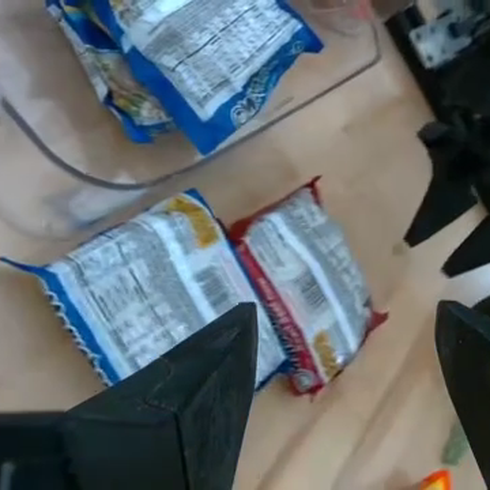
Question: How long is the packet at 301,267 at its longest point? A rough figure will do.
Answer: approx. 12 centimetres

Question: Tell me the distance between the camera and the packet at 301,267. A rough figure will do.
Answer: approx. 30 centimetres

